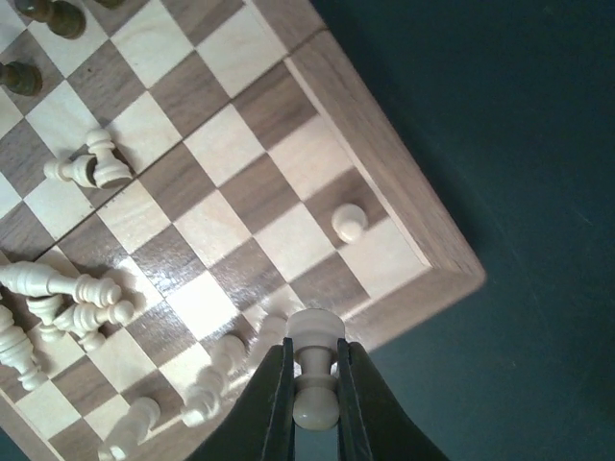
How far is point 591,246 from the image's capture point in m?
0.20

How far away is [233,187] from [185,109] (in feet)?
0.14

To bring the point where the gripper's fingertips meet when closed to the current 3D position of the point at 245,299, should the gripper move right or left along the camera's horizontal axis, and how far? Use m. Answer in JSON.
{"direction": "left", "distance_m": 0.033}

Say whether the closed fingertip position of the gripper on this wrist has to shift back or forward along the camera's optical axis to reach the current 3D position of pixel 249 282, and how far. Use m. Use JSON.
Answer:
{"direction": "forward", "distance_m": 0.100}

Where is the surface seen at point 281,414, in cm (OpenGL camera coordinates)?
(-0.4, -3.0, -6.1)

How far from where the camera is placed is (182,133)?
18.3 centimetres

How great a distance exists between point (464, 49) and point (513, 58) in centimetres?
2.4

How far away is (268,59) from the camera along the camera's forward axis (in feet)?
0.56

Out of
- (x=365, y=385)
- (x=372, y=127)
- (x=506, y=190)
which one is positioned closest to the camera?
(x=365, y=385)

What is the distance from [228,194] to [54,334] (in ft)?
0.41

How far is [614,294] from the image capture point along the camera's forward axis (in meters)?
0.20

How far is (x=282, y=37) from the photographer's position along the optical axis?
170 millimetres

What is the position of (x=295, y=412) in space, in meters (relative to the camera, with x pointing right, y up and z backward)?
(-0.002, -0.039, -0.080)

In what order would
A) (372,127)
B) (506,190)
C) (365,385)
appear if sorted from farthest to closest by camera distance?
(506,190) → (372,127) → (365,385)

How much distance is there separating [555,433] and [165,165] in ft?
0.88

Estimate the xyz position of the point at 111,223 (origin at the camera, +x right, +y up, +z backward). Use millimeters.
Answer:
(-100, 4, -196)

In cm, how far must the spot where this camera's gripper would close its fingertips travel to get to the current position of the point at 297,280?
9.8

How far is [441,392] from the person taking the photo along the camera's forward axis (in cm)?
22.3

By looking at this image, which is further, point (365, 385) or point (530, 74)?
point (530, 74)

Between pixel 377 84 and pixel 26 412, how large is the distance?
27.9cm

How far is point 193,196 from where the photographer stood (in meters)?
0.19

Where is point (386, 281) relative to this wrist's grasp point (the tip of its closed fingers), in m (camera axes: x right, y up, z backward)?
(0.039, 0.008, -0.093)

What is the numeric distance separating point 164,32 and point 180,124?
4.2 cm

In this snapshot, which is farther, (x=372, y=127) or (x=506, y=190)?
(x=506, y=190)

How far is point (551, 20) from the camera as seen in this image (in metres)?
0.18

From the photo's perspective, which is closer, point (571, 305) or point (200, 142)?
point (200, 142)

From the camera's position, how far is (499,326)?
0.21 metres
